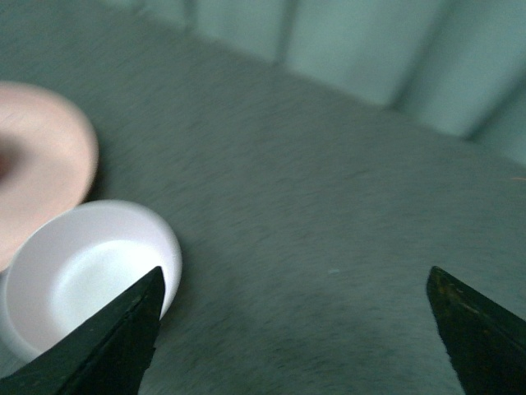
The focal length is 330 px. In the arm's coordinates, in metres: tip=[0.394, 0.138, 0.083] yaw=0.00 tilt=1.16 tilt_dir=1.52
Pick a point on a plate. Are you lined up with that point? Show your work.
Plate: pixel (48, 140)
Spot straight below the gripper: (243, 374)
Error right in the image ≈ -0.222 m
Error up in the image ≈ 0.214 m
Image right, in the arm's axes = (cos(yaw), sin(yaw)) = (cos(0.00), sin(0.00)) = (1.000, 0.000)
Image up, in the arm's axes = (-sin(yaw), cos(yaw)) = (0.000, 1.000)
Move = error right * image right + error up * image up = -0.222 * (1.000, 0.000) + 0.214 * (0.000, 1.000) = (-0.222, 0.214) m
Goal = tip + move = (0.394, 0.138) + (-0.222, 0.214) = (0.172, 0.352) m
Distance to move = sqrt((-0.222)^2 + 0.214^2) = 0.308 m
Lined up (within 0.02 m)? 0.308 >= 0.02, so no
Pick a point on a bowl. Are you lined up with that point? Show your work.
Bowl: pixel (95, 248)
Spot straight below the gripper: (243, 374)
Error right in the image ≈ -0.137 m
Error up in the image ≈ 0.092 m
Image right, in the arm's axes = (cos(yaw), sin(yaw)) = (cos(0.00), sin(0.00)) = (1.000, 0.000)
Image up, in the arm's axes = (-sin(yaw), cos(yaw)) = (0.000, 1.000)
Move = error right * image right + error up * image up = -0.137 * (1.000, 0.000) + 0.092 * (0.000, 1.000) = (-0.137, 0.092) m
Goal = tip + move = (0.394, 0.138) + (-0.137, 0.092) = (0.257, 0.230) m
Distance to move = sqrt((-0.137)^2 + 0.092^2) = 0.165 m
Lined up (within 0.02 m)? 0.165 >= 0.02, so no
